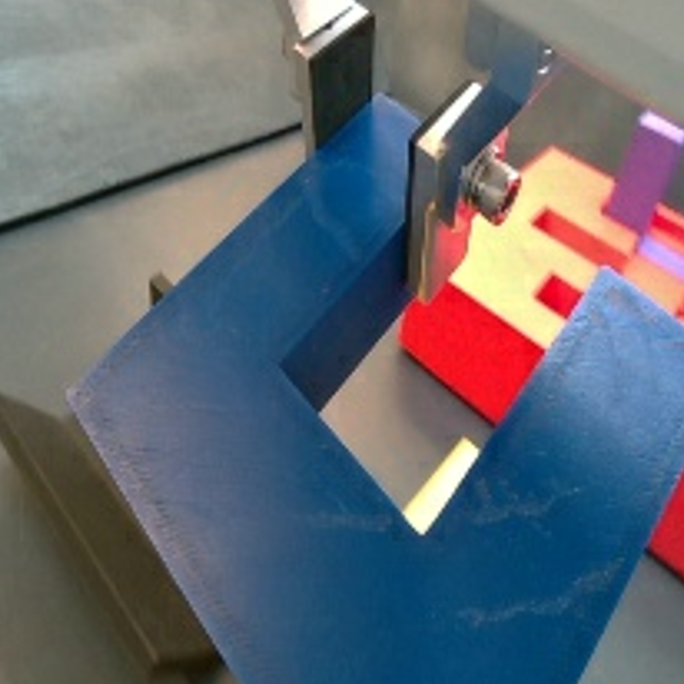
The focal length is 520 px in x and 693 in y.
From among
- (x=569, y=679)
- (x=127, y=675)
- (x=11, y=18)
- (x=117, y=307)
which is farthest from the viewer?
(x=11, y=18)

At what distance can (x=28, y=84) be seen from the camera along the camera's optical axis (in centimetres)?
36.1

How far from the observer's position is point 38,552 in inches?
8.58

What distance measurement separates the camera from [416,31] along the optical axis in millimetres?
585

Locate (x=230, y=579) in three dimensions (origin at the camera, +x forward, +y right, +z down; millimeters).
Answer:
(107, -23, 36)

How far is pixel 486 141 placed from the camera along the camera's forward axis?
0.406ft

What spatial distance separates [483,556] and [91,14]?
0.430m

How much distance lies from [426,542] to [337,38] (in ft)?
0.325

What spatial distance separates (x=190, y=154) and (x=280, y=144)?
0.302 ft

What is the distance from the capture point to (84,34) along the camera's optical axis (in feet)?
1.283

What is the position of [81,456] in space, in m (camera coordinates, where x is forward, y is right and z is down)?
(0.237, -0.118, 0.039)

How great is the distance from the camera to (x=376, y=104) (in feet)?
0.510

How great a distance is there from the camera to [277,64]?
0.508 meters

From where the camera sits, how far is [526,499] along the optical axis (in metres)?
0.106

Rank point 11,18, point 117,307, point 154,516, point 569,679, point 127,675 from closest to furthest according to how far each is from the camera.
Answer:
point 569,679
point 154,516
point 127,675
point 117,307
point 11,18

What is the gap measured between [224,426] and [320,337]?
28 millimetres

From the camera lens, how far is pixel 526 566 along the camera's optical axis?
0.101 meters

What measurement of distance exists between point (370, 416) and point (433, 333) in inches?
2.19

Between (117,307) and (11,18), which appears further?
(11,18)

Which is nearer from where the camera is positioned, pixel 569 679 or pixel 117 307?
pixel 569 679

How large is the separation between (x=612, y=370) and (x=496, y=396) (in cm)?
18.2

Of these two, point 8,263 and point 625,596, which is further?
point 8,263

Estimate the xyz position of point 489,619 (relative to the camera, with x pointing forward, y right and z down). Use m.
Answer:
(0.098, 0.028, 0.039)
